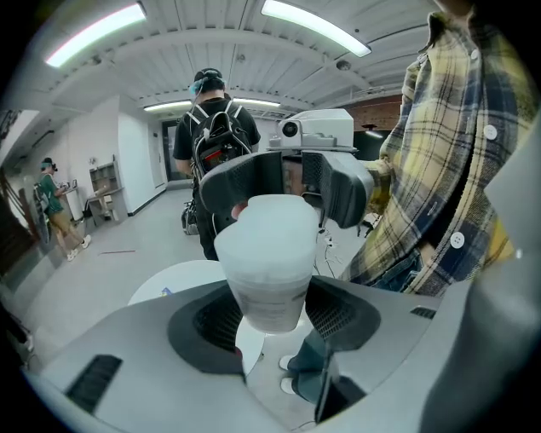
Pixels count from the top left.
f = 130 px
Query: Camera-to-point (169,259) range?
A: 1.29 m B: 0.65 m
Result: A
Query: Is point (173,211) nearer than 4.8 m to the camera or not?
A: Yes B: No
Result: A
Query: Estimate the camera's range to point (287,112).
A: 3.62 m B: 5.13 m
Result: A
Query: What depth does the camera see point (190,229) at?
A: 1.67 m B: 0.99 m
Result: A
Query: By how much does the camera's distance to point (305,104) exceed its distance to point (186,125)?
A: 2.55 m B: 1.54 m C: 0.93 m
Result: A
